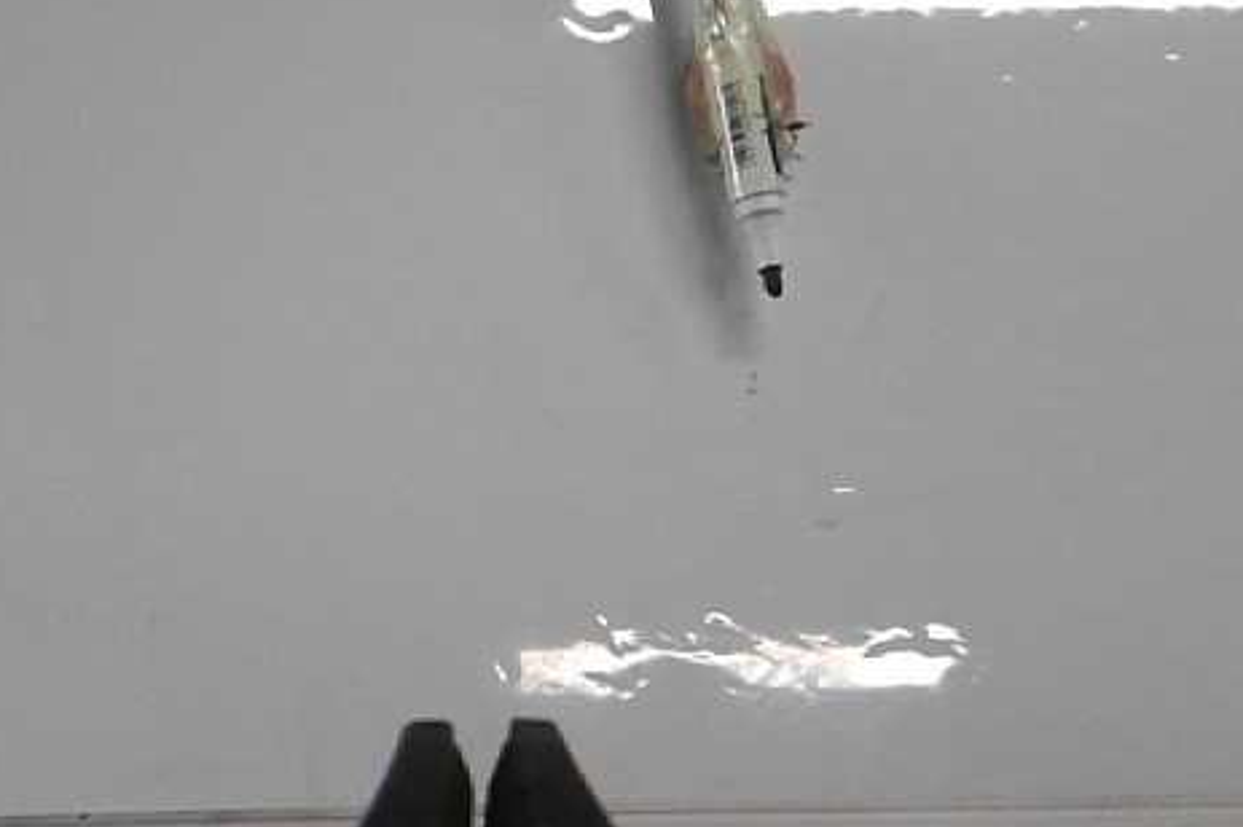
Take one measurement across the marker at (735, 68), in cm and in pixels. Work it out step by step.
Actual size ≈ 2.7 cm
Edge pixels: (688, 85), (782, 53)
Apparent size = √((782 - 688)² + (85 - 53)²) = 99 px
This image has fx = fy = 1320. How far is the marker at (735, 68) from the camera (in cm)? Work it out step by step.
Distance = focal length · actual size / apparent size = 1320 · 2.7 / 99 = 36.0 cm
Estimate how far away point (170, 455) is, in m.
0.338
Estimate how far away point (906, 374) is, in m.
0.351
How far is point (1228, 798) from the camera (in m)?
0.329
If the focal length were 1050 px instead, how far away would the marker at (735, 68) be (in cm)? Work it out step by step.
Distance = focal length · actual size / apparent size = 1050 · 2.7 / 99 = 28.6 cm
